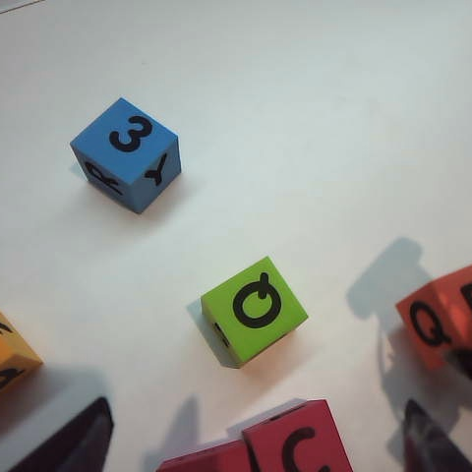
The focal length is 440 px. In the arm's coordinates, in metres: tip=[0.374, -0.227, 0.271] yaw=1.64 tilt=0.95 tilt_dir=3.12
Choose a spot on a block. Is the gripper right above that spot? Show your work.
Block: pixel (128, 154)
Where the gripper would land: (237, 436)
Gap right in the picture ≈ -0.089 m
Gap up in the picture ≈ 0.173 m
Picture right, in the arm's axes = (cos(yaw), sin(yaw)) = (cos(1.64), sin(1.64)) = (-0.069, 0.998)
Picture up, in the arm's axes = (-sin(yaw), cos(yaw)) = (-0.998, -0.069)
Move = gap right · picture right + gap up · picture up = -0.089 · (-0.069, 0.998) + 0.173 · (-0.998, -0.069) = (-0.167, -0.101) m
Goal = tip + move = (0.374, -0.227) + (-0.167, -0.101) = (0.207, -0.328) m
Distance to move = √((-0.167)² + (-0.101)²) = 0.195 m
Lined up (within 0.02 m)? 0.195 ≥ 0.02, so no
